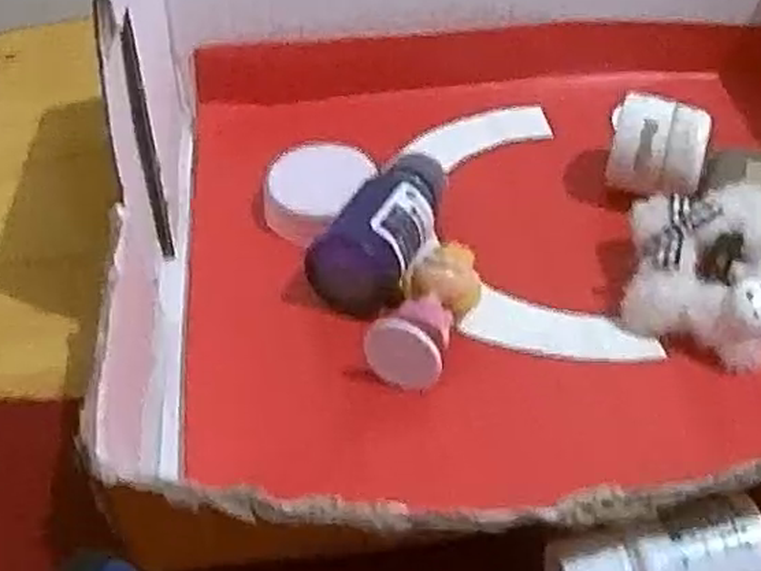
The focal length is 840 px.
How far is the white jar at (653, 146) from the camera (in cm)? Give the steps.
Actual span: about 3.4 cm
Endpoints: (609, 141), (708, 154)
Span in the image = sqrt((708 - 609)^2 + (154 - 141)^2) = 100 px
Depth = focal length * actual span / span in the image = 840 * 3.4 / 100 = 28.6 cm
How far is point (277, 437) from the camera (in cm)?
20.8
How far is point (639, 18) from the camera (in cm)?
33.4
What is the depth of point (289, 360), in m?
0.23
